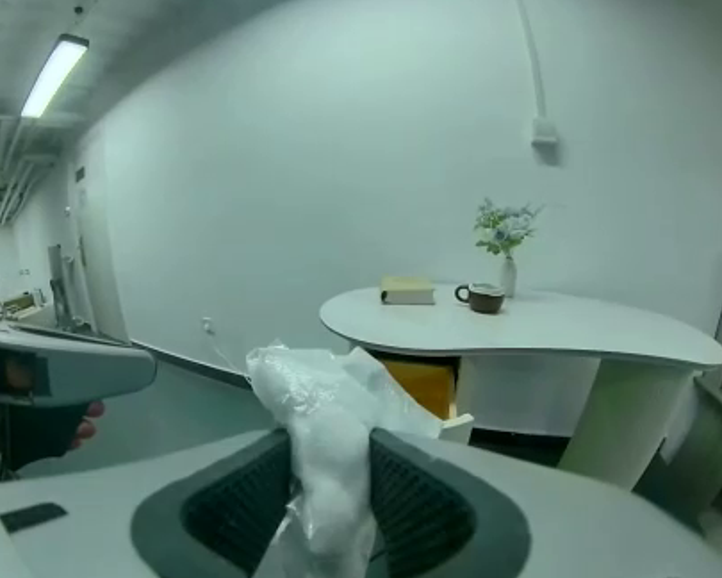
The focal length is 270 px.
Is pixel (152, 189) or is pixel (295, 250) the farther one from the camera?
Pixel (152, 189).
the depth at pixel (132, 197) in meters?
1.6 m.
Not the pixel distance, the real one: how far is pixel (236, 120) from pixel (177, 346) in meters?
1.6 m.
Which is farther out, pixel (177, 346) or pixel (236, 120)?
Pixel (177, 346).
